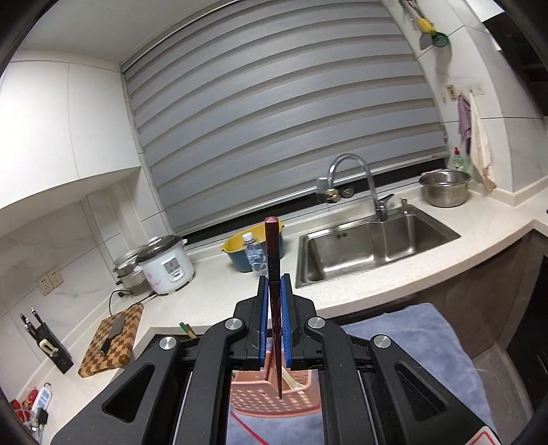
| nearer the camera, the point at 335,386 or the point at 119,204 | the point at 335,386 |
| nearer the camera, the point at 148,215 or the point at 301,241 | the point at 301,241 |
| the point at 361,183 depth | 1001 mm |
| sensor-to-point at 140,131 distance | 1005 mm |
